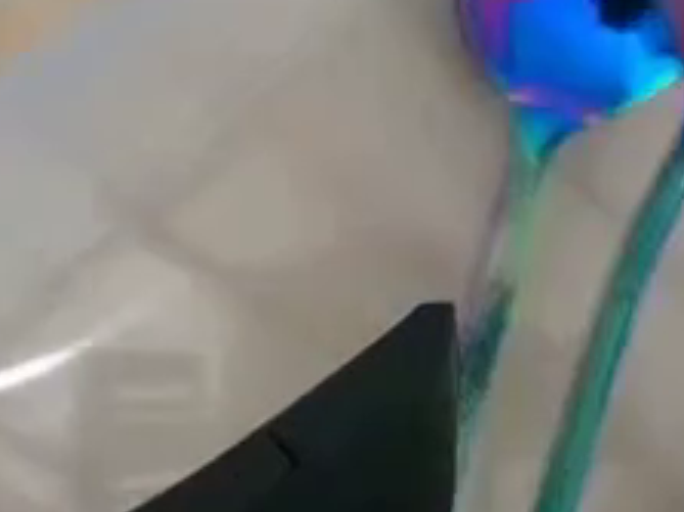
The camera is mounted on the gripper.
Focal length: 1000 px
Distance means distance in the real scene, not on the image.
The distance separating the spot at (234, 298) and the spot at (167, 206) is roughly 18 millimetres.
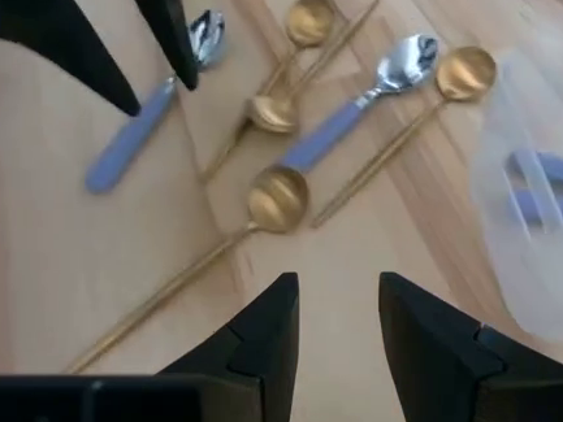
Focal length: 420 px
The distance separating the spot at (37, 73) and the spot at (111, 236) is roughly 163 millimetres.
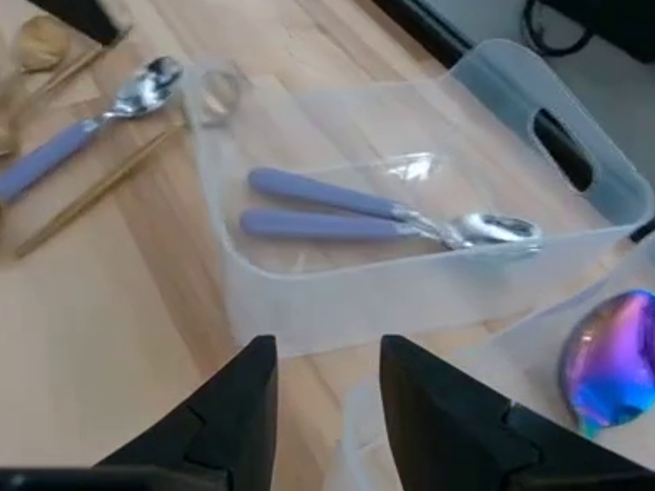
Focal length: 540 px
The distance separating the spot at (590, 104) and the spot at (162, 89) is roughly 1893 millimetres.
